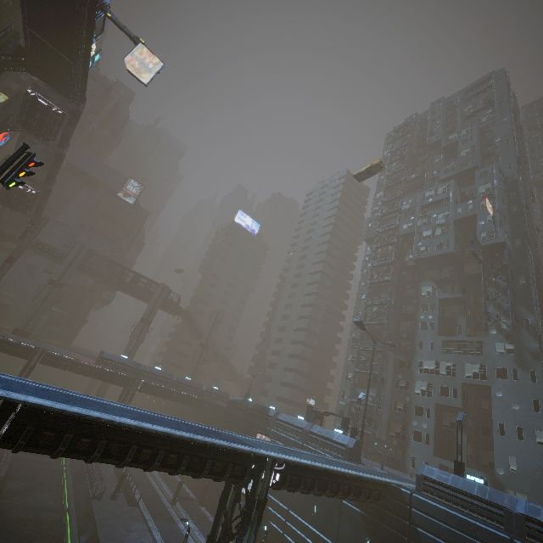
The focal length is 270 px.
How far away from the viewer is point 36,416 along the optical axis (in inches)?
404

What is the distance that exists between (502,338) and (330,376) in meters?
36.1

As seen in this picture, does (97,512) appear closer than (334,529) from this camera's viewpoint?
No

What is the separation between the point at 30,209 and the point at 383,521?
192 feet

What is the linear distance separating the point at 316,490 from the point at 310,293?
4896 centimetres

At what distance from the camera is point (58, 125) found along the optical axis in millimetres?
33688

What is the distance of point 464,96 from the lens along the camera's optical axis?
5928 cm

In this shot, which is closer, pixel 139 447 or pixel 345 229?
pixel 139 447

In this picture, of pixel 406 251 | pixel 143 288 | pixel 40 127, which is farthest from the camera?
pixel 143 288

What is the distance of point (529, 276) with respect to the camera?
3438 cm

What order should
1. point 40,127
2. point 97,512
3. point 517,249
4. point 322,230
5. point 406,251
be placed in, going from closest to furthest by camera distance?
point 97,512
point 40,127
point 517,249
point 406,251
point 322,230

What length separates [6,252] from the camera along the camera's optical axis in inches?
2260

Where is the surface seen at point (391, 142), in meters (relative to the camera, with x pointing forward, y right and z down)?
(66.25, 29.29, -31.37)

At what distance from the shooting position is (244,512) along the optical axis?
1530 centimetres

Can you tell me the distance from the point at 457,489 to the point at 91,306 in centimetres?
7171

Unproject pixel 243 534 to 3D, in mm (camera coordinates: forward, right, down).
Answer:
(14945, -1565, 14455)

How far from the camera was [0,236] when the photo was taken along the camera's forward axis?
4594 cm

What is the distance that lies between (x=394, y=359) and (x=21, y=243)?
197 feet

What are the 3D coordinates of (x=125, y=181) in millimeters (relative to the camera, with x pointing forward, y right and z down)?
(71312, -38219, -23511)

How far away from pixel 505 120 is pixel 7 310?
335 feet

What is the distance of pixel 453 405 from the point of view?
3362 cm

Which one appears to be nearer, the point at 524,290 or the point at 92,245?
the point at 524,290

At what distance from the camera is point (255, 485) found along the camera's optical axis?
15.9m
